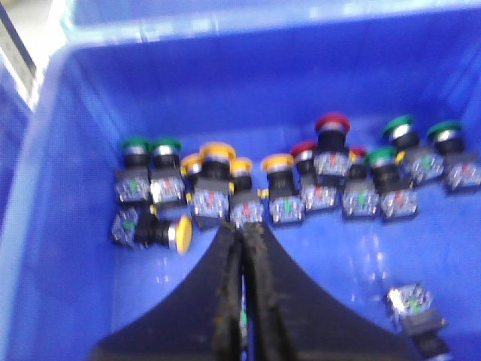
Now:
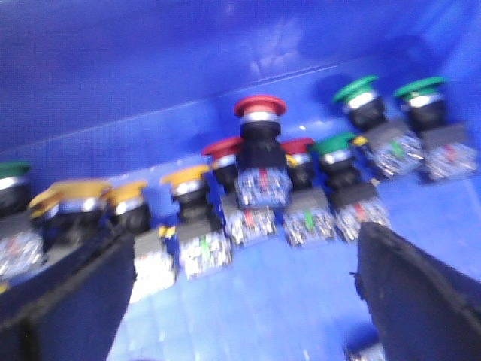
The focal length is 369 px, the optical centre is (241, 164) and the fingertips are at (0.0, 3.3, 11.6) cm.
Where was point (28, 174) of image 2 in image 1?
[178, 150]
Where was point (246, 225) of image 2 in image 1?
[316, 196]
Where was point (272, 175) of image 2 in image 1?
[339, 159]
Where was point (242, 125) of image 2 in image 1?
[319, 134]
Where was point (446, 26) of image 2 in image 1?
[461, 94]
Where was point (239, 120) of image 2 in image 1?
[317, 133]
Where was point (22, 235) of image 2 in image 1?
[174, 180]
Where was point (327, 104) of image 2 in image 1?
[377, 138]
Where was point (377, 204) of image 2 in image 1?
[412, 194]
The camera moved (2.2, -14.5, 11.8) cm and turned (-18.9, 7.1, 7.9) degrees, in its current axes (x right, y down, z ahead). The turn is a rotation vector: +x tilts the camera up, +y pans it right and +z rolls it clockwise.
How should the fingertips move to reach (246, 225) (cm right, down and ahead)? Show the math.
Same point in image 1: (316, 196)
Lens distortion: small
Without the rotation = (316, 196) rotated by (18.9, -7.1, -7.9) degrees = (266, 65)
Parallax in y = 65 − 225 = -160 px
Pixels from centre = 65 − 164 = -99 px
Depth = (focal length × move down − pixels from centre × move ahead) ÷ parallax = (369 × (-14.5) − (-99) × 11.8) ÷ (-160) = (-5350.5 − (-1168.2)) ÷ (-160) = -4182.3 ÷ (-160) = 26.1 cm
Right of the camera = (x − centre x) × depth ÷ focal length = (246 − 241) × 26.1 ÷ 369 = 0.4 cm
Down from the camera = (y − centre y) × depth ÷ focal length = (225 − 164) × 26.1 ÷ 369 = 4.3 cm
From the fingertips = (right, down, depth) − fingertips = (0.4, 4.3, 26.1) − (0.0, 3.3, 11.6) = (0.4, 1.0, 14.5) cm
Between the fingers? no
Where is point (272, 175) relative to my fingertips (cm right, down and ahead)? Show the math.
Same point in image 1: (339, 159)
Lens distortion: small
Without the rotation = (339, 159) rotated by (18.9, -7.1, -7.9) degrees = (286, 23)
Parallax in y = 23 − 175 = -152 px
Pixels from centre = 23 − 164 = -141 px
Depth = (focal length × move down − pixels from centre × move ahead) ÷ parallax = (369 × (-14.5) − (-141) × 11.8) ÷ (-152) = (-5350.5 − (-1663.8)) ÷ (-152) = -3686.7 ÷ (-152) = 24.3 cm
Right of the camera = (x − centre x) × depth ÷ focal length = (272 − 241) × 24.3 ÷ 369 = 2.0 cm
Down from the camera = (y − centre y) × depth ÷ focal length = (175 − 164) × 24.3 ÷ 369 = 0.7 cm
From the fingertips = (right, down, depth) − fingertips = (2.0, 0.7, 24.3) − (0.0, 3.3, 11.6) = (2.0, -2.6, 12.7) cm
Between the fingers? no
